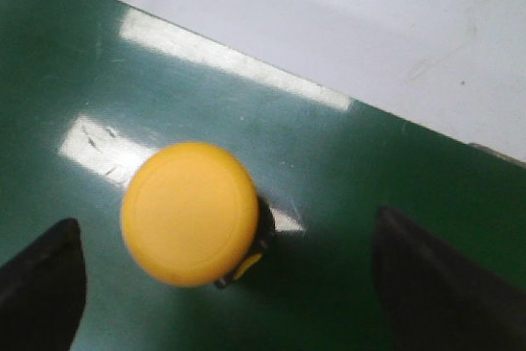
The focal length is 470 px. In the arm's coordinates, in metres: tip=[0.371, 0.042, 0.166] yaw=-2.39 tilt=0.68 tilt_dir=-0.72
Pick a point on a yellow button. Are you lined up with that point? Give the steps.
Yellow button: at (191, 201)
Spot straight below the gripper: (236, 252)
Error right in the image ≈ -0.012 m
Error up in the image ≈ 0.013 m
Image right, in the arm's axes = (cos(yaw), sin(yaw)) = (cos(-2.39), sin(-2.39)) = (-0.731, -0.683)
Image up, in the arm's axes = (-sin(yaw), cos(yaw)) = (0.683, -0.731)
Move = error right * image right + error up * image up = -0.012 * (-0.731, -0.683) + 0.013 * (0.683, -0.731) = (0.018, -0.001) m
Target = tip + move = (0.371, 0.042) + (0.018, -0.001) = (0.389, 0.041) m
Distance to move = sqrt(0.018^2 + (-0.001)^2) = 0.018 m
Lined up (within 0.02 m)? 0.018 < 0.02, so yes
